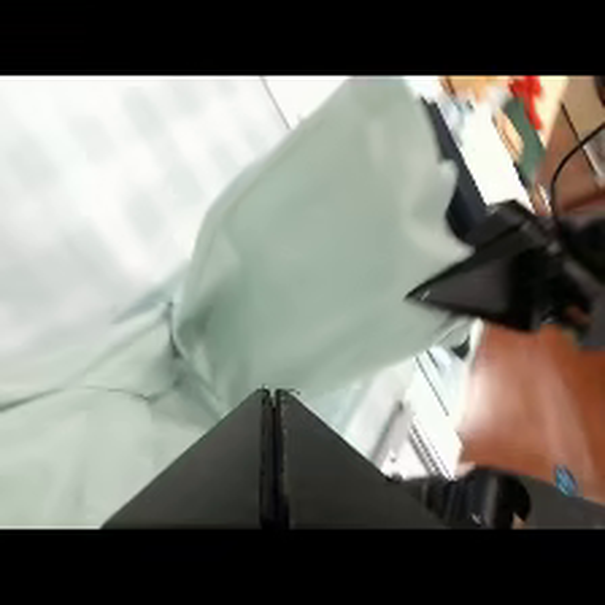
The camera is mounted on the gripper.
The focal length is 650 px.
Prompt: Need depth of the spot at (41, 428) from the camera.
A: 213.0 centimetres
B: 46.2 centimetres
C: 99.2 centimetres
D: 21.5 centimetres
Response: B

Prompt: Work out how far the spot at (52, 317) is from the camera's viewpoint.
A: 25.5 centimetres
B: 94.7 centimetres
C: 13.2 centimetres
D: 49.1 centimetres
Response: D

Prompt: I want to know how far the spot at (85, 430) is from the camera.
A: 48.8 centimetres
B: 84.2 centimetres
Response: A

